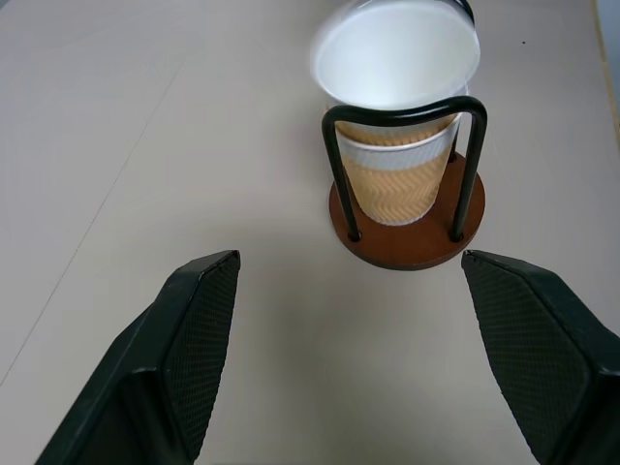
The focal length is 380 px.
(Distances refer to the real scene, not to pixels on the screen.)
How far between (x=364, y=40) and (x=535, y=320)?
0.148m

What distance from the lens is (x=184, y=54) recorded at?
428mm

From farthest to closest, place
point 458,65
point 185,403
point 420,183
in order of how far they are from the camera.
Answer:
point 420,183 > point 458,65 > point 185,403

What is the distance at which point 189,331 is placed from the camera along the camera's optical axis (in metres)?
0.068

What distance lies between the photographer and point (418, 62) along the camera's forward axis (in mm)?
167

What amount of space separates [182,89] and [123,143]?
8.4cm

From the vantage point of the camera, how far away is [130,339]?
0.063 m

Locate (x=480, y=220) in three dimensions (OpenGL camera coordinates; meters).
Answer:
(0.111, 0.009, -0.246)

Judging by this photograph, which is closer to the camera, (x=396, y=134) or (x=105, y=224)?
(x=396, y=134)

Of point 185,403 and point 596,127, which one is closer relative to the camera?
point 185,403

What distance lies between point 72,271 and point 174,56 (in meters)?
0.266

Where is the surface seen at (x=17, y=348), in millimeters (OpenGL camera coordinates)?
(-224, -88, -288)

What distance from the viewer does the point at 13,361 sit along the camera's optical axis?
283 mm

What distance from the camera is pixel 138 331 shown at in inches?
2.53

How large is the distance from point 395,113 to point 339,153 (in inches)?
1.62

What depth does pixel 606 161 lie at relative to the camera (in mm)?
257

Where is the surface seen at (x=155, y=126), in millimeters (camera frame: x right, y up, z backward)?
(-155, 108, -380)

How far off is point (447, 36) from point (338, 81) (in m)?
0.050

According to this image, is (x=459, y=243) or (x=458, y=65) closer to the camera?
(x=458, y=65)

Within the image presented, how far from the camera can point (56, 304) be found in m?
0.300

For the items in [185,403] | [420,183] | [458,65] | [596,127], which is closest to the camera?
[185,403]

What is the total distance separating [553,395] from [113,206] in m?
0.353

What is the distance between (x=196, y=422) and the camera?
7.1 centimetres
